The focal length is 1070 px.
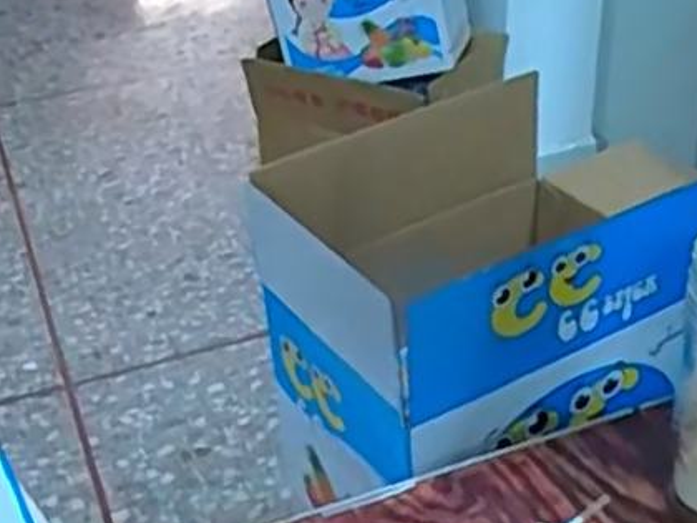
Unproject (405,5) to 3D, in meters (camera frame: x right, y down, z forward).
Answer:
(0.092, -0.410, 1.702)

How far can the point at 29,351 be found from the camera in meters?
1.90

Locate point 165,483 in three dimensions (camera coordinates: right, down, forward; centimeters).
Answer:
(-27.4, 33.1, 159.6)

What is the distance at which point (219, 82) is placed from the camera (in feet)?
8.33

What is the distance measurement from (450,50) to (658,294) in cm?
103.9

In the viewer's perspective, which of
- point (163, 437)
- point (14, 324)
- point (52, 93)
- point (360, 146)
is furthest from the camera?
point (52, 93)

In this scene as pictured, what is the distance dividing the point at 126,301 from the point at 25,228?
1.244 ft

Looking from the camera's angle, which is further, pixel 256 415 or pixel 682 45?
pixel 682 45

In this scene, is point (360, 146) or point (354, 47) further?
point (354, 47)

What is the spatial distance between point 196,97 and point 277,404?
1041mm

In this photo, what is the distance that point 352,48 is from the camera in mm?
1765

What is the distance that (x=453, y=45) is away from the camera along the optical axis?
1795 millimetres

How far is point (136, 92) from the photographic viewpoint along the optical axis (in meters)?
2.59

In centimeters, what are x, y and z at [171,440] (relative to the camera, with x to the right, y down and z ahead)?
(-27.7, 28.0, 167.1)

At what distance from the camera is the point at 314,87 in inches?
70.53

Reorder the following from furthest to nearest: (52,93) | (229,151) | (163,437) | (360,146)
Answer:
(52,93) > (229,151) > (163,437) > (360,146)

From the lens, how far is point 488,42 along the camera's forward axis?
1948 mm

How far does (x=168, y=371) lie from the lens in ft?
5.86

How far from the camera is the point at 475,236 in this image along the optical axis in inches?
40.04

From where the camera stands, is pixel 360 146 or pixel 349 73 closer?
pixel 360 146

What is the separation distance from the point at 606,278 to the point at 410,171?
21.8cm

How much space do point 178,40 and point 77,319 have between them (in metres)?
1.08
